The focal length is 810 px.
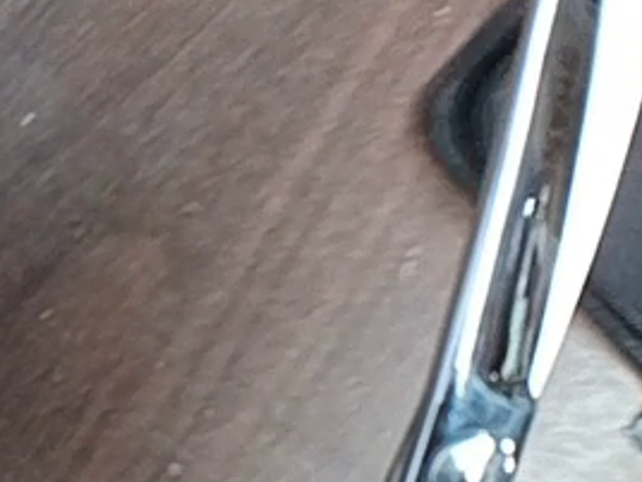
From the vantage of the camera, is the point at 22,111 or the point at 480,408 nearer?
the point at 480,408

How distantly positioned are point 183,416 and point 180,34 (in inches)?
3.71

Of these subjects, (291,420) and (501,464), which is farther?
(291,420)

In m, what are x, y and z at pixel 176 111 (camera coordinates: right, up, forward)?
(-0.035, 0.032, 0.194)

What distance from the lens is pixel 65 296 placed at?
18.4cm

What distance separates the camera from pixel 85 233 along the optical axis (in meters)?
0.187

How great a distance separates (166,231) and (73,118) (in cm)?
3.7

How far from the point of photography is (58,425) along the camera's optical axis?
180 millimetres

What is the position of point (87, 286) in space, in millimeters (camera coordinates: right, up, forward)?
(-55, -10, 185)

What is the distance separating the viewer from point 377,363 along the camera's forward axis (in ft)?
0.631

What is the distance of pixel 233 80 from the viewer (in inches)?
7.77

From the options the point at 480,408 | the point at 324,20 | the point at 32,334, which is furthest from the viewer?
the point at 324,20

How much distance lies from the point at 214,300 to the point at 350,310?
33 mm

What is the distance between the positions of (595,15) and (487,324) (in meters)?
0.034

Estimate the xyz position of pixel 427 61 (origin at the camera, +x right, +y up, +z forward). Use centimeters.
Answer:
(2.8, 4.6, 20.5)

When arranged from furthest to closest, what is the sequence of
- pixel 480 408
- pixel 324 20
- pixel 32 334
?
1. pixel 324 20
2. pixel 32 334
3. pixel 480 408

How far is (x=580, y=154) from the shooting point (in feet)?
0.262

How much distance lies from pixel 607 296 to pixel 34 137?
147mm

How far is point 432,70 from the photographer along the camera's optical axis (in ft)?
0.673

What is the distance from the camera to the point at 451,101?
20.0 cm

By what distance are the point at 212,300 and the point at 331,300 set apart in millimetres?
29

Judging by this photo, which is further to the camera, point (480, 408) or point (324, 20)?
point (324, 20)

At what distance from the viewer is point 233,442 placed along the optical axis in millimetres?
185
